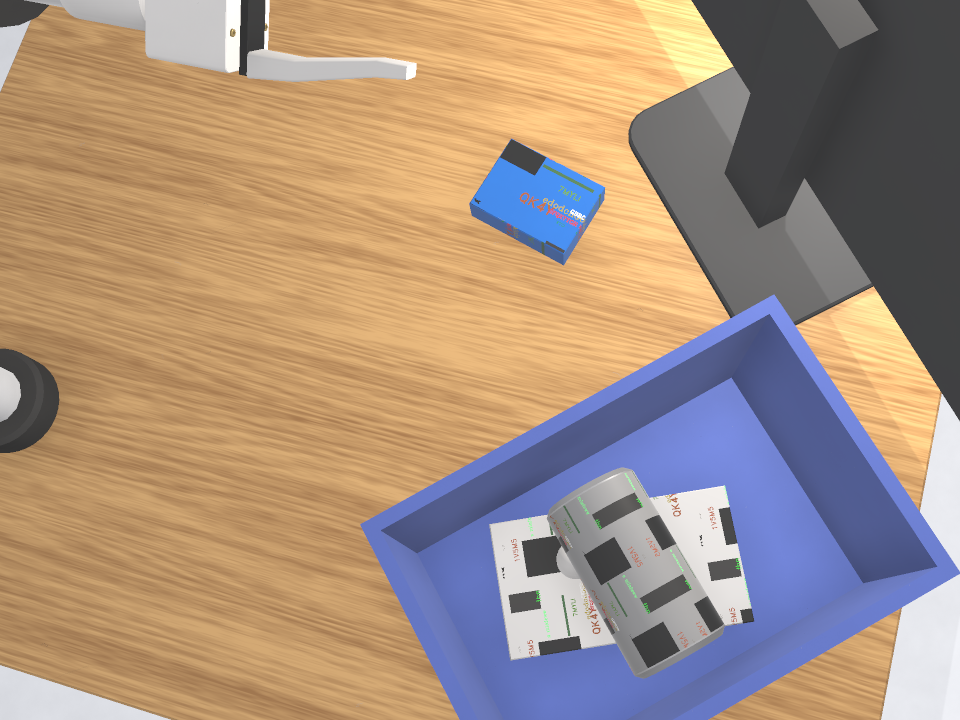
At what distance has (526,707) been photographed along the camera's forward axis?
793 millimetres

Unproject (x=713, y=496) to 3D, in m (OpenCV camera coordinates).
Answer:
(0.165, 0.096, 0.760)

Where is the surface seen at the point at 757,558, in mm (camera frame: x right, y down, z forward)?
(208, 149, 807)

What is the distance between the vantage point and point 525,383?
0.860 metres

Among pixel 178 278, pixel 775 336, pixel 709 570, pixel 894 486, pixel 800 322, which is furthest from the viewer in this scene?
pixel 178 278

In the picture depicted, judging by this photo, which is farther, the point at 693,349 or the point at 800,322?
the point at 800,322

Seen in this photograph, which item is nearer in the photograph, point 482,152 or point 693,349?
point 693,349

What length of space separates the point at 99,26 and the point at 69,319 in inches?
10.96

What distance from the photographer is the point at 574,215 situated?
86.4cm

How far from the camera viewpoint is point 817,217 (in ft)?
2.840

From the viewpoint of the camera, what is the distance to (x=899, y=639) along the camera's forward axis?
1.493 m

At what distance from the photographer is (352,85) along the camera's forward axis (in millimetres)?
941

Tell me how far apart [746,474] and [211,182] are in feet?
1.667

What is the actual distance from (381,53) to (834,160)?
411 mm

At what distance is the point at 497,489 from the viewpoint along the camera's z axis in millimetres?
754

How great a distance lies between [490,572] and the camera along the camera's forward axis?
2.692 ft

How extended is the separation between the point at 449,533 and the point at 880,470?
322 millimetres
